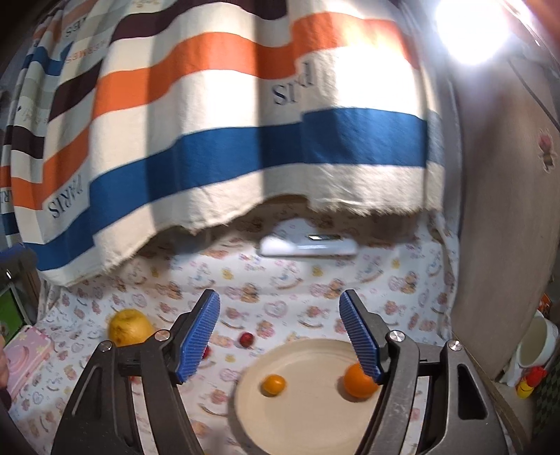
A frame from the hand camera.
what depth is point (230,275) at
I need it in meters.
I'd estimate 0.308 m.
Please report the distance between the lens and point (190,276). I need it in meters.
Around 0.310 m.
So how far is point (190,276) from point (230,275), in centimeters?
About 6.5 cm, straight-line.
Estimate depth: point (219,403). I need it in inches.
Roughly 8.0 in from the viewpoint.
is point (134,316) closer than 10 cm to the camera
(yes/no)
No.
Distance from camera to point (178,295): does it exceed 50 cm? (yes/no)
No.
